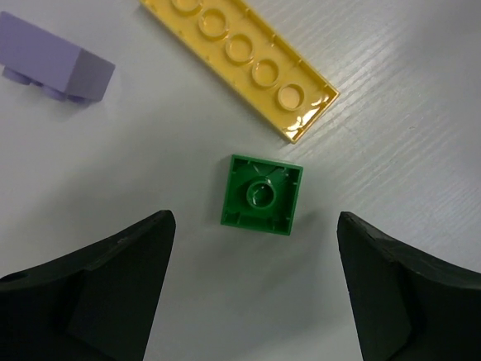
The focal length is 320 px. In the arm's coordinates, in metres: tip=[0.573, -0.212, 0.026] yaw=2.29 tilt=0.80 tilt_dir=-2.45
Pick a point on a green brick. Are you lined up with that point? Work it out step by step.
Green brick: at (262, 194)
Spot straight below the gripper: (253, 218)
Error right in the image ≈ 0.003 m
Error up in the image ≈ 0.012 m
Image right, in the arm's axes = (cos(yaw), sin(yaw)) = (cos(2.29), sin(2.29)) = (-0.659, 0.752)
Image up, in the arm's axes = (-sin(yaw), cos(yaw)) = (-0.752, -0.659)
Move = error right * image right + error up * image up = 0.003 * (-0.659, 0.752) + 0.012 * (-0.752, -0.659) = (-0.011, -0.006) m
New position = tip + move = (0.573, -0.212) + (-0.011, -0.006) = (0.562, -0.218) m
Length of the move = sqrt((-0.011)^2 + (-0.006)^2) = 0.013 m
Lined up (within 0.02 m)? 0.013 < 0.02, so yes
